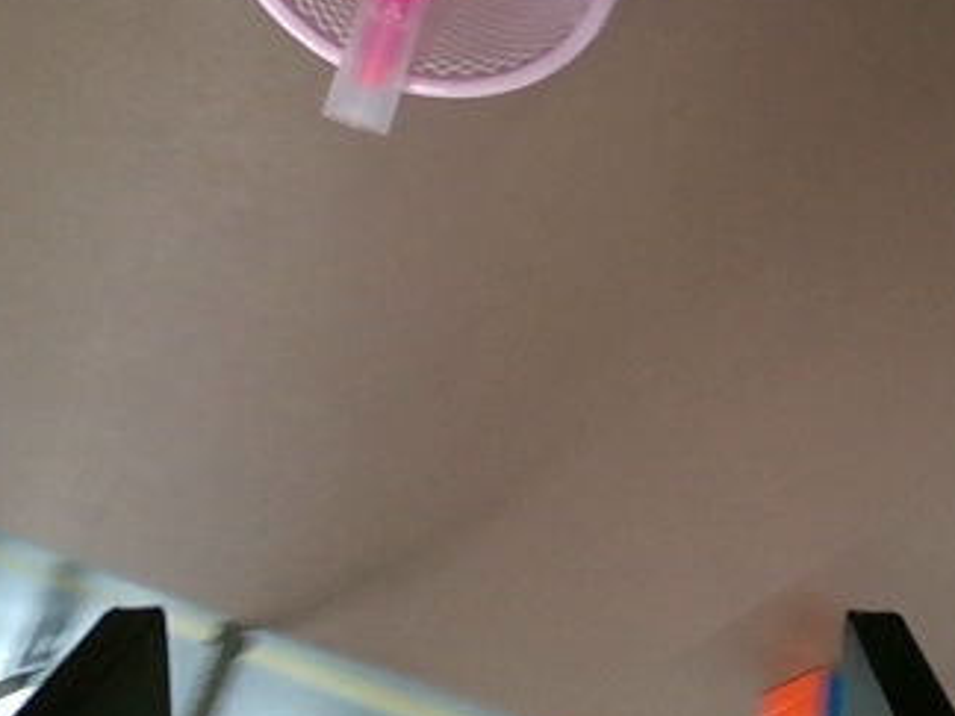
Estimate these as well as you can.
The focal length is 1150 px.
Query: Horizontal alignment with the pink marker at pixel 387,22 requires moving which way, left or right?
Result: The lateral correction needed for the pink marker at pixel 387,22 is to the left.
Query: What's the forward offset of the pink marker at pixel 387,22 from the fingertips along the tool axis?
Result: The gripper's remaining advance to be level with the pink marker at pixel 387,22 is 0.07 m.
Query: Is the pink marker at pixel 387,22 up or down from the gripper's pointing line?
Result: In the end effector's frame, the vertical direction toward the pink marker at pixel 387,22 is up.
